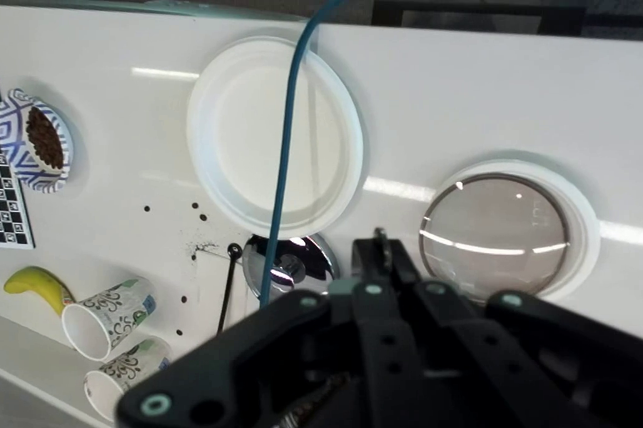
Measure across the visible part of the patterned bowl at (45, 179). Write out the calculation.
True size: about 15.7 cm
Edges: (8, 91), (61, 188)
Size in pixels = sqrt((61 - 8)^2 + (188 - 91)^2) = 111 px
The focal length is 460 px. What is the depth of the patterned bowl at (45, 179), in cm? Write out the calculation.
Depth = focal length * true size / size in pixels = 460 * 15.7 / 111 = 65.1 cm
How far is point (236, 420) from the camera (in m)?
0.089
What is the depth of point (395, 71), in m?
0.440
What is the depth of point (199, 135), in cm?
55.9
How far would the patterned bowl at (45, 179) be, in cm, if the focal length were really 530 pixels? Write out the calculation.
Depth = focal length * true size / size in pixels = 530 * 15.7 / 111 = 75.0 cm
